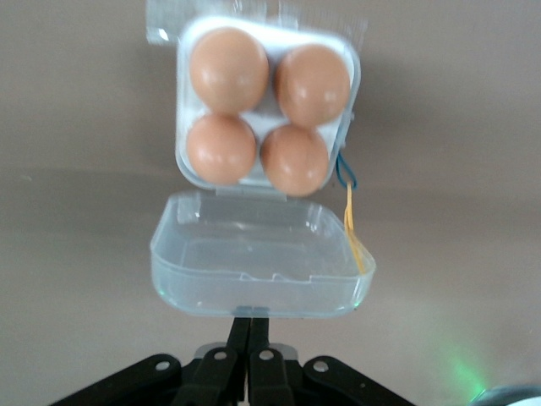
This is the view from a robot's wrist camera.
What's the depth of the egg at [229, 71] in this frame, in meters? 0.177 m
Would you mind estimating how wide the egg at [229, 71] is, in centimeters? 4.4 cm
